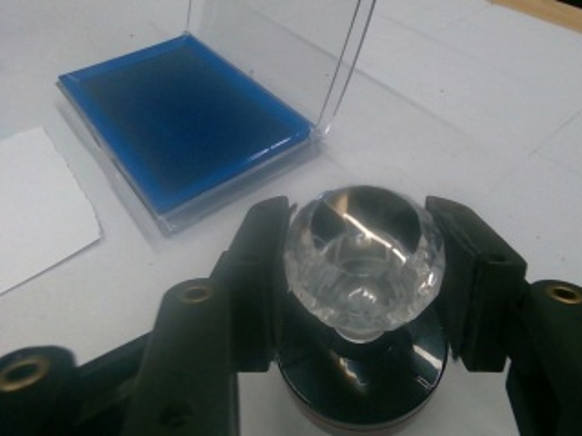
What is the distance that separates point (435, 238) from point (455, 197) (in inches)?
4.38

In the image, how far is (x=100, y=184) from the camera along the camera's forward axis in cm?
20.1

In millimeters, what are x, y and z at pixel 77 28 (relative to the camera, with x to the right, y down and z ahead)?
(-162, -145, 315)

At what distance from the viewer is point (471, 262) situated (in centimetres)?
7.5

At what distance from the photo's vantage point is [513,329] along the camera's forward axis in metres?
0.069

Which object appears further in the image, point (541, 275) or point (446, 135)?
point (446, 135)

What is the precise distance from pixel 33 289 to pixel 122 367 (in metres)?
0.120

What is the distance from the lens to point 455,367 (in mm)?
128

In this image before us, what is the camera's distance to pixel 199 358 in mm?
58

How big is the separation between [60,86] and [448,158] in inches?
8.68

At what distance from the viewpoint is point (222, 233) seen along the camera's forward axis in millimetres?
176

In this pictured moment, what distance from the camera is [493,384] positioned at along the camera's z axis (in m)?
0.127

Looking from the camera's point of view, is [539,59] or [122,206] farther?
[539,59]

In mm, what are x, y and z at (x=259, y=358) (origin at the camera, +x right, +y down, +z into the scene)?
(-6, 28, 80)

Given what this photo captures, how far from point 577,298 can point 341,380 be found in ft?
0.169

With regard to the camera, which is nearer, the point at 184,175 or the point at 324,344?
the point at 324,344

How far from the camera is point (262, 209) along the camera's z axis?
10.1 cm
